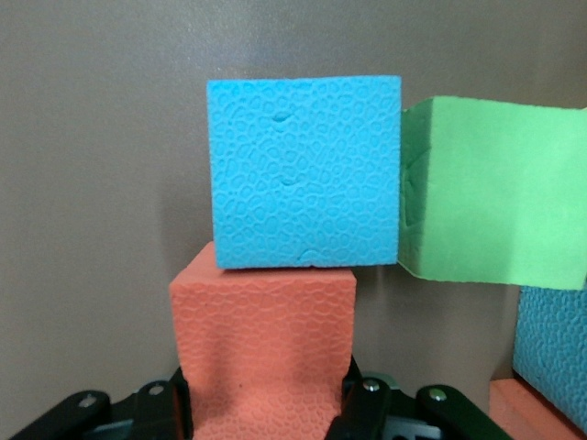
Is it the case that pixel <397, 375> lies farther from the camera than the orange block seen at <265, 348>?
Yes.

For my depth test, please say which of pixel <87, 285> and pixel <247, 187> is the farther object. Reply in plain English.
The farther one is pixel <87, 285>.

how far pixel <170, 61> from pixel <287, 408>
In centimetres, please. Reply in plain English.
approx 15.3 centimeters

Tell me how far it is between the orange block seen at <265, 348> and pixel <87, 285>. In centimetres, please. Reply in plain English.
Approximately 11.5 centimeters.

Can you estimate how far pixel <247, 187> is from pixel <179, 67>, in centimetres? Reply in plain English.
The distance is about 8.9 centimeters.

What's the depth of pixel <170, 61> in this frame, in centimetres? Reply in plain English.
I'd say 16.2 centimeters.

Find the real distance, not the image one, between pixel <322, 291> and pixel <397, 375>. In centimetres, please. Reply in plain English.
roughly 11.2 centimeters

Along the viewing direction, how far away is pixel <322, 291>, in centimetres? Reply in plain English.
About 11.0 centimeters.

